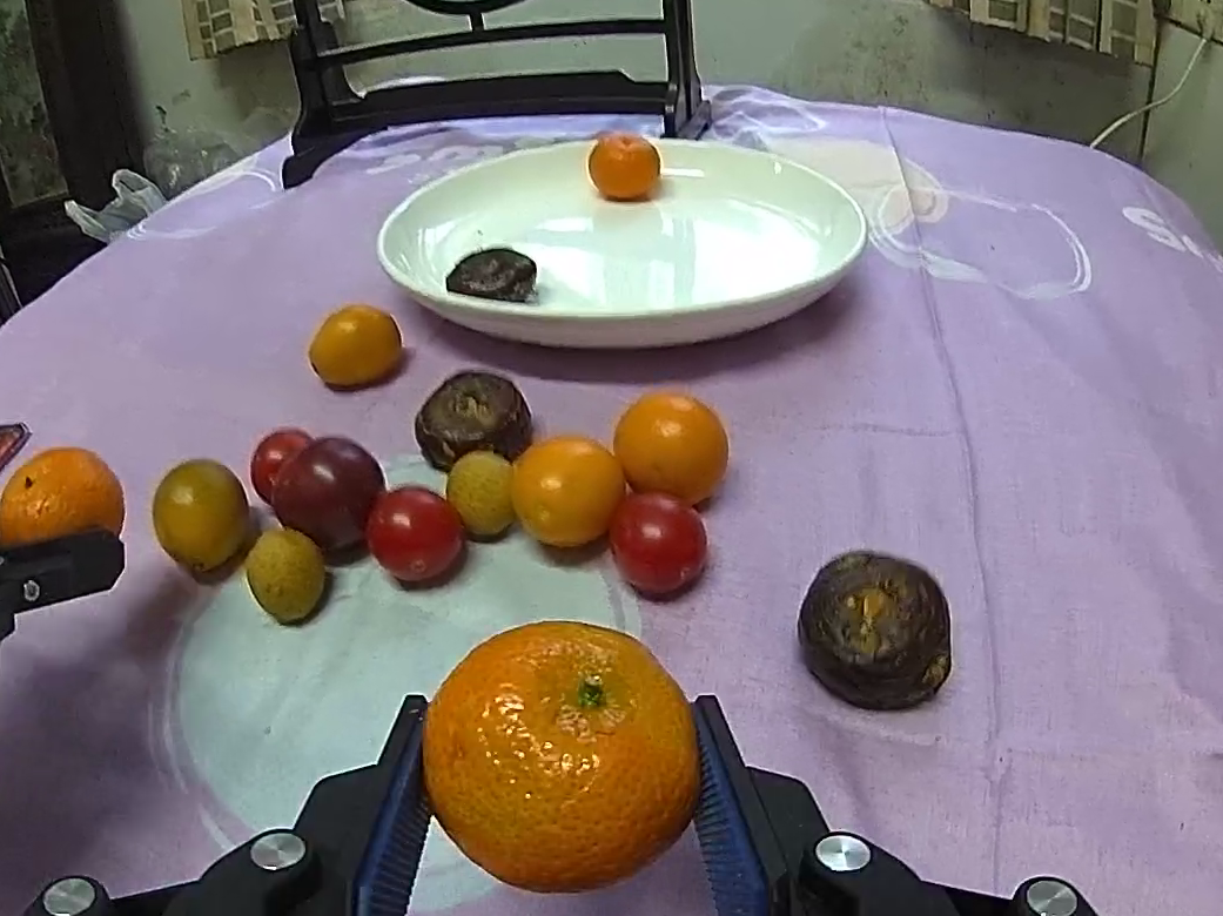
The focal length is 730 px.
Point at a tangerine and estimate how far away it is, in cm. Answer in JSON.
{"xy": [562, 773], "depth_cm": 9.3}
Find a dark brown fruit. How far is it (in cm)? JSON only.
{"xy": [490, 275], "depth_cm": 31.7}
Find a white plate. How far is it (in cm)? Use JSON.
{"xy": [738, 238], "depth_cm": 37.4}
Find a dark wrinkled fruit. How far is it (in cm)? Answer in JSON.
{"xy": [875, 620], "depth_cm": 17.7}
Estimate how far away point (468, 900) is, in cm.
15.9
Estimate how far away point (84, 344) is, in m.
0.40
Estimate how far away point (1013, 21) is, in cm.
60.0
